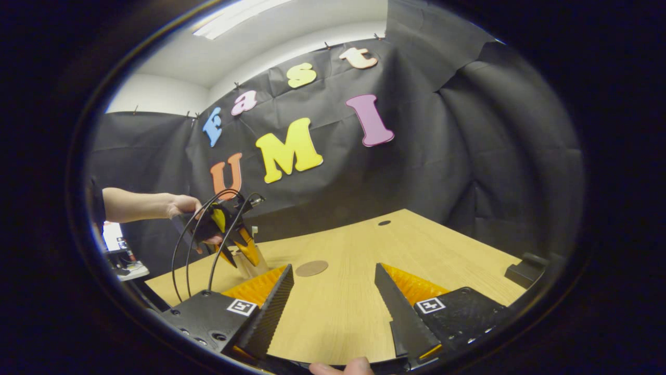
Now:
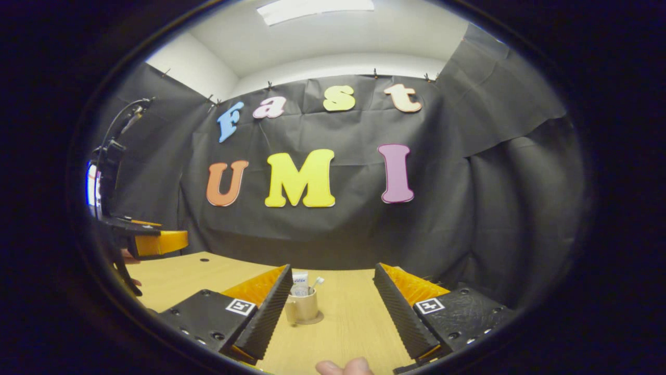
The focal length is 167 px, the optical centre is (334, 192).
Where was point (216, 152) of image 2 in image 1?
[212, 156]
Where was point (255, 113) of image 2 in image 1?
[233, 112]
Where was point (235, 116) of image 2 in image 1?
[217, 120]
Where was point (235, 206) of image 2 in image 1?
[242, 193]
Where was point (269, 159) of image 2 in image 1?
[257, 143]
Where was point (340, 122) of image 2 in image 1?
[308, 93]
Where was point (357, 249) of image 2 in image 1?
[358, 197]
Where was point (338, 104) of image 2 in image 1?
[302, 80]
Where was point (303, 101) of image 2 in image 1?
[270, 88]
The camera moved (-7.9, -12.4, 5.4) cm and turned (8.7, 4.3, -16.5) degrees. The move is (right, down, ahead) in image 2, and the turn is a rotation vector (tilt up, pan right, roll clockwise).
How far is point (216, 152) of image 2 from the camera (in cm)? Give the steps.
Match in image 1: (212, 156)
Lens distortion: too large to triangulate
Estimated depth ≈ 99.4 cm
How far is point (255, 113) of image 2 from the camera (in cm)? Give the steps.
Match in image 1: (233, 112)
Lens distortion: too large to triangulate
Estimated depth ≈ 102.1 cm
